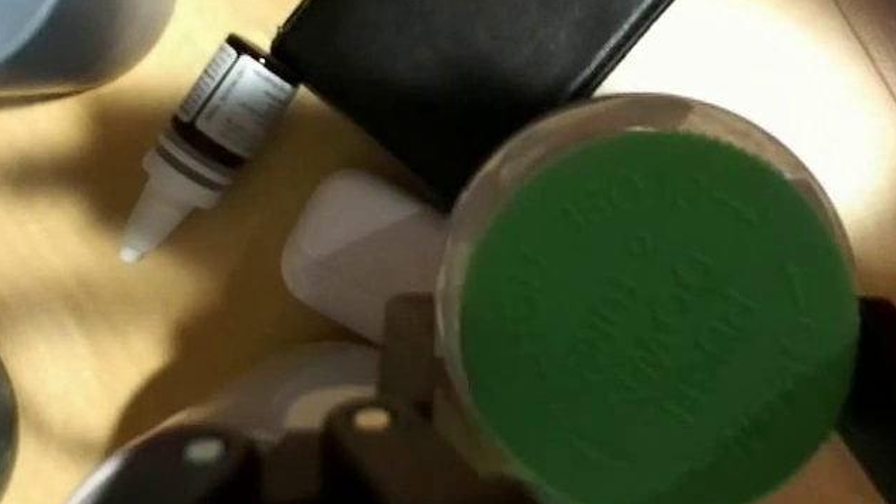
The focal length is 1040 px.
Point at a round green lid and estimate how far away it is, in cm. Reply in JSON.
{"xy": [656, 295], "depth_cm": 15.7}
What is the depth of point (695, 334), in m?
0.157
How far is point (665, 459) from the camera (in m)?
0.159
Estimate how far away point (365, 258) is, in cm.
31.3
